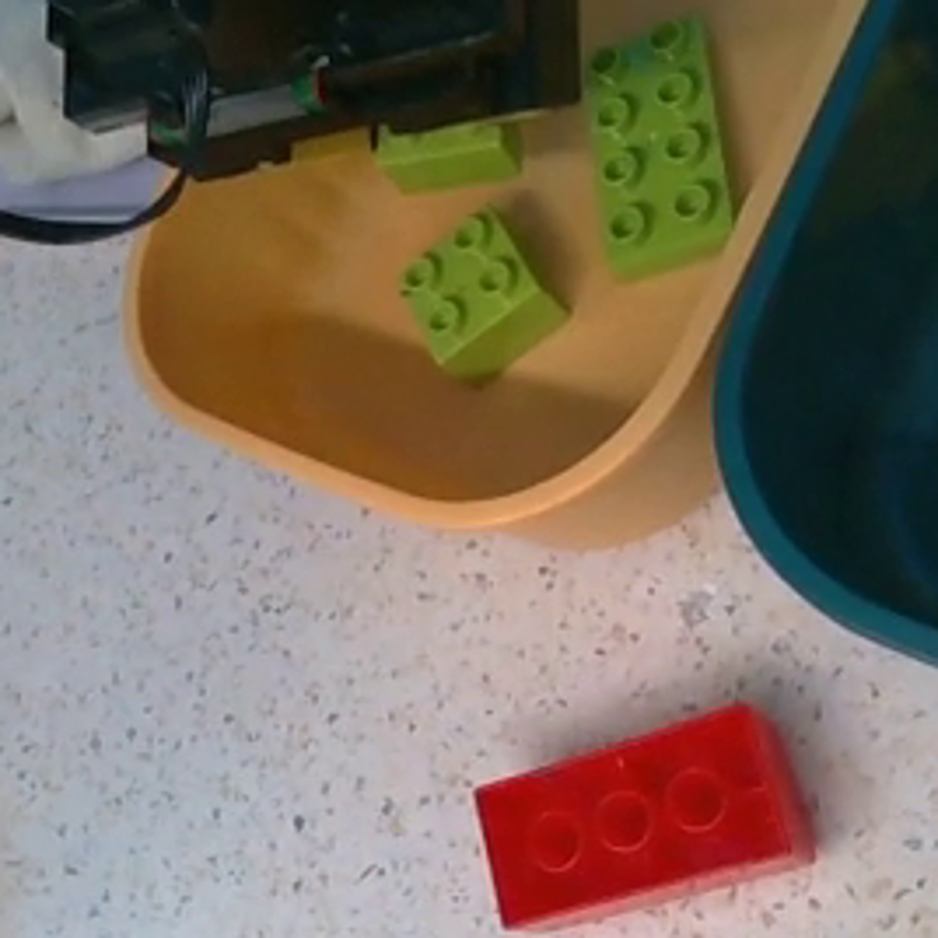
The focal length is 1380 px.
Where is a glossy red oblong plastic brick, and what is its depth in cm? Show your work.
Pixel: (694, 806)
Edge pixels: (489, 859), (793, 778)
Apparent span = √((793 - 489)² + (859 - 778)²) = 315 px
True span ≈ 6.6 cm
Depth = focal length × true span / apparent span = 1380 × 6.6 / 315 = 28.9 cm
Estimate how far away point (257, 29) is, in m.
0.243
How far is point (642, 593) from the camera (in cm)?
31.9
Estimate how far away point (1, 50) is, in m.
0.464
